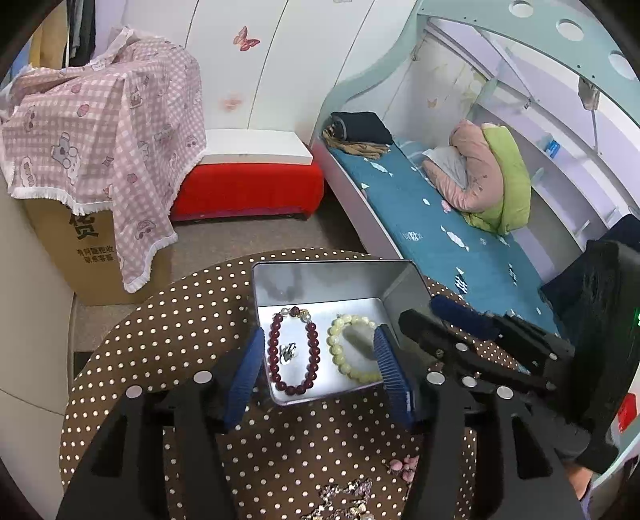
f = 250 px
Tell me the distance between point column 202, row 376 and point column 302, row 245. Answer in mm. That's roughly 1225 millimeters.
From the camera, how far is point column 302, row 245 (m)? Depth: 1.286 meters.
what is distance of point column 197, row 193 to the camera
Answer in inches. The camera is 38.0 inches from point column 197, row 193.
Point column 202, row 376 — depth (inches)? Roughly 2.9 inches.
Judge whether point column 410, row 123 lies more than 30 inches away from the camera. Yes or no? yes
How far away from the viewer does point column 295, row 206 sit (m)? It's roughly 1.286 meters from the lens.
